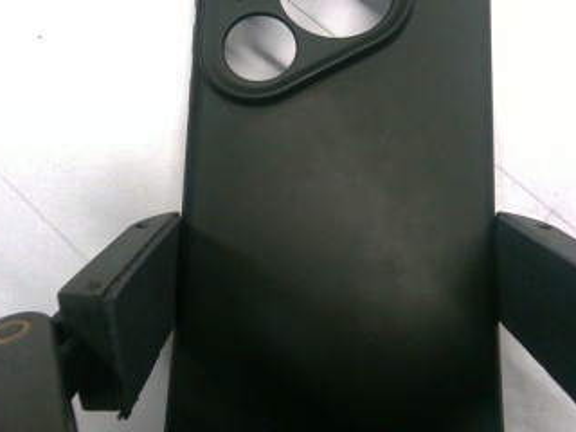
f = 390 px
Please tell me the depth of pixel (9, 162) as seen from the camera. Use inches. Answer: Pixel (9, 162) sits about 4 inches away.
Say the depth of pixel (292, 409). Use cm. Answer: 8 centimetres or so.
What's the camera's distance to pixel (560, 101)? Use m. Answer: The camera is 0.10 metres from pixel (560, 101).
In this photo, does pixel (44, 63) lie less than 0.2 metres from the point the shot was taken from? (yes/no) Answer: Yes.
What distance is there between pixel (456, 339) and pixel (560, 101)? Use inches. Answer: Roughly 3 inches in a straight line.
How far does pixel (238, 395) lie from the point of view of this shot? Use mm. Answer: The camera is 81 millimetres from pixel (238, 395).
